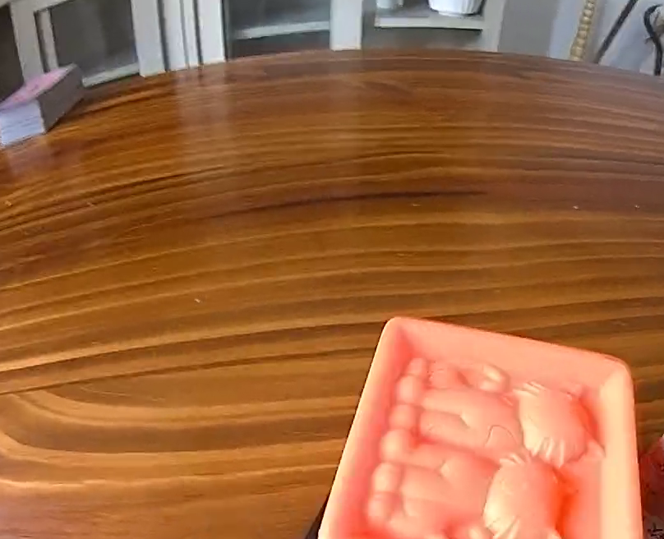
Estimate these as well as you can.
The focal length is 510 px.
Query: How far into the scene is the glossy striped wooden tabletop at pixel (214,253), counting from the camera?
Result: Maybe 218 millimetres.
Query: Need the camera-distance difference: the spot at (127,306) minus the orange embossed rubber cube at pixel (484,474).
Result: Depth difference is 122 millimetres.
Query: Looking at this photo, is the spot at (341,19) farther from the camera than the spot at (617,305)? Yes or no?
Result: Yes.
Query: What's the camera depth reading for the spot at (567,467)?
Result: 76 millimetres or so.
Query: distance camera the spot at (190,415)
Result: The camera is 154 millimetres from the spot at (190,415).
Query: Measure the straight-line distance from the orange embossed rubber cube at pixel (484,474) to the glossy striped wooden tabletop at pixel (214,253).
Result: It's about 167 millimetres.
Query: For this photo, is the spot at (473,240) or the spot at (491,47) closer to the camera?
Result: I'd say the spot at (473,240).
